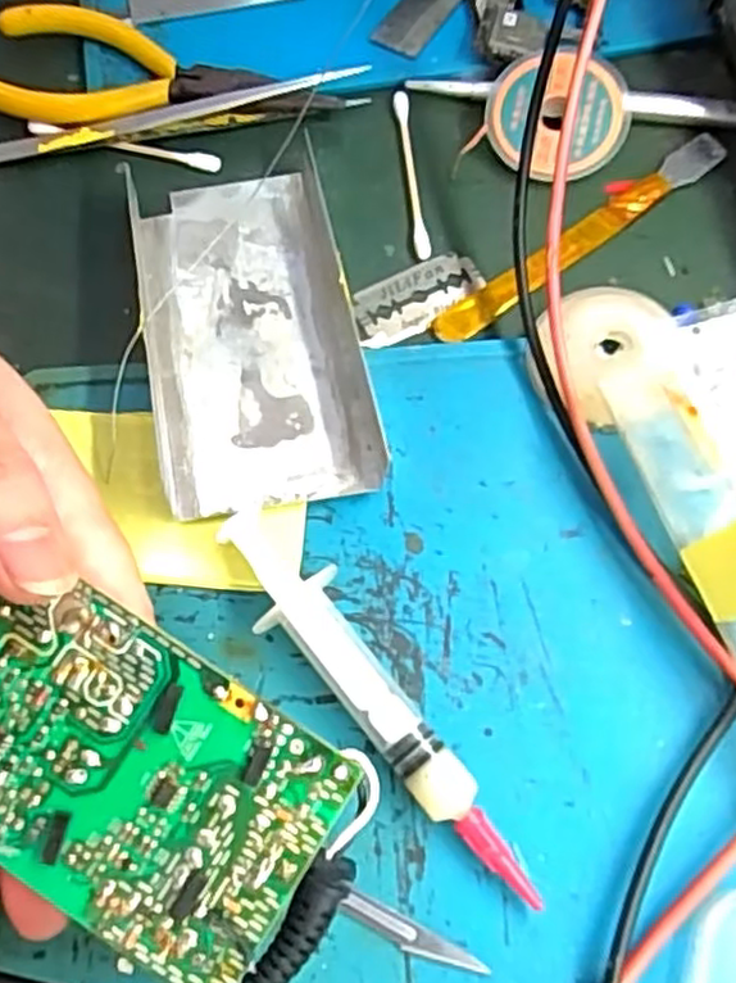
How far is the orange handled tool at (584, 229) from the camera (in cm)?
27.4
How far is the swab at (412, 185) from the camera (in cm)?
29.0
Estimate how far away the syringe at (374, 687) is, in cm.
21.4
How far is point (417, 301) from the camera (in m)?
0.269
